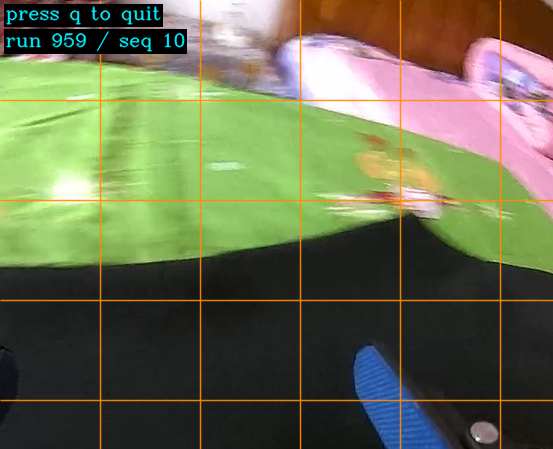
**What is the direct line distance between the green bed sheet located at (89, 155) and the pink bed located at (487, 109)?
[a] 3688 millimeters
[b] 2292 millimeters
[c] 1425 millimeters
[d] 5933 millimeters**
[c] 1425 millimeters

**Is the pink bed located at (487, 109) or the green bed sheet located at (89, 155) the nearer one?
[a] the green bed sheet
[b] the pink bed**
[a] the green bed sheet

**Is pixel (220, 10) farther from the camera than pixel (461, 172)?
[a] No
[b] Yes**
[b] Yes

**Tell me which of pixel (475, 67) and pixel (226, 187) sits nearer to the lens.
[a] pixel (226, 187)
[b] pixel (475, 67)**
[a] pixel (226, 187)

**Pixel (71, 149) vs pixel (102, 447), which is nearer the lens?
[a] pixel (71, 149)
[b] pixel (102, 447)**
[b] pixel (102, 447)

